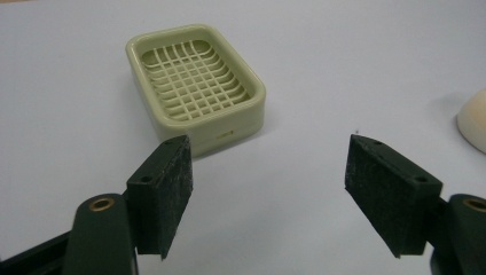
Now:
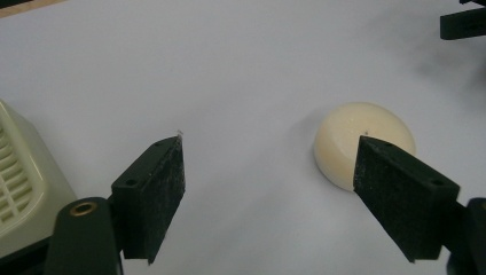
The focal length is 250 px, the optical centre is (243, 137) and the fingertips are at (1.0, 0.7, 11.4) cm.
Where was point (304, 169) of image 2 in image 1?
[448, 133]
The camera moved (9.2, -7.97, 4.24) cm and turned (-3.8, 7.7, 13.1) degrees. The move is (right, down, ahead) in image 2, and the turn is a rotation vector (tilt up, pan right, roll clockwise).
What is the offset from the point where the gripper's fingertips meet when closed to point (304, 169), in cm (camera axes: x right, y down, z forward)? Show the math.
Same point in image 1: (448, 133)
Lens distortion: small
Corrected for the turn = (448, 133) rotated by (3.8, -7.7, -13.1) degrees = (391, 79)
Parallax in y = 79 − 169 = -90 px
Pixels from centre = 79 − 137 = -58 px
Depth = (focal length × move down − pixels from centre × move ahead) / parallax = (250 × (-7.97) − (-58) × 4.24) / (-90) = (-1992.5 − (-245.92)) / (-90) = -1746.58 / (-90) = 19.4 cm
Right of the camera = (x − centre x) × depth / focal length = (304 − 243) × 19.4 / 250 = 4.7 cm
Down from the camera = (y − centre y) × depth / focal length = (169 − 137) × 19.4 / 250 = 2.5 cm
From the fingertips = (right, down, depth) − fingertips = (4.7, 2.5, 19.4) − (1.0, 0.7, 11.4) = (3.7, 1.8, 8.0) cm
Is that point where the fingertips would close? no
